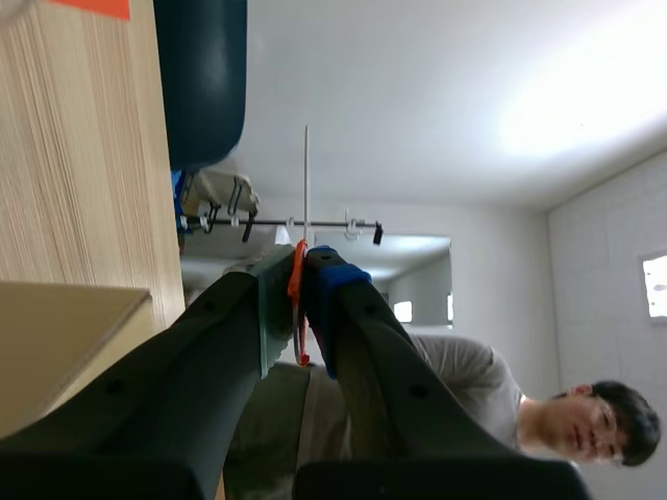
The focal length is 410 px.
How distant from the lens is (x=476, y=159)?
1.95m

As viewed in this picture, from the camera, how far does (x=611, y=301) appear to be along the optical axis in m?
2.04

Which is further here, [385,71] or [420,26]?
[385,71]

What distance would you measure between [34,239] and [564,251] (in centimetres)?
265.7

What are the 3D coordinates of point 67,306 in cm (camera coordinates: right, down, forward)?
(-10.8, 2.3, 15.9)

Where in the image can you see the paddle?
[306, 177]

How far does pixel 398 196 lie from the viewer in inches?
97.25

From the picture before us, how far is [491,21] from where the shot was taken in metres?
1.12

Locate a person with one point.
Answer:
(488, 394)

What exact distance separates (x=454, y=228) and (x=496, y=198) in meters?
0.31

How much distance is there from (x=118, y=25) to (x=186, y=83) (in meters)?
0.15

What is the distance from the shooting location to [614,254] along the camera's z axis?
6.662 ft

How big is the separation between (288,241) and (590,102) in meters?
1.66

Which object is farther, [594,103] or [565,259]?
[565,259]

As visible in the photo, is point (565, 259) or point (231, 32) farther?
point (565, 259)

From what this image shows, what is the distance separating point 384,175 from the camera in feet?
7.14

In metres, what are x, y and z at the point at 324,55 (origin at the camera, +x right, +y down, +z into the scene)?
(-0.048, -0.606, 1.281)

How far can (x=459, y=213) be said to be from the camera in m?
2.59

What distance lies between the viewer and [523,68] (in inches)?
51.27
